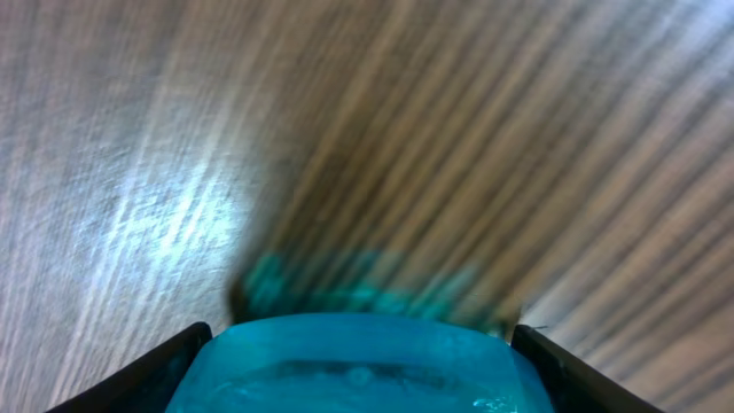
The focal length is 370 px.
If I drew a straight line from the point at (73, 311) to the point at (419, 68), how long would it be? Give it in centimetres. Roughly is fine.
11
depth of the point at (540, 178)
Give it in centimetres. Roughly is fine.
8
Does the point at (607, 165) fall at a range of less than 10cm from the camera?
Yes
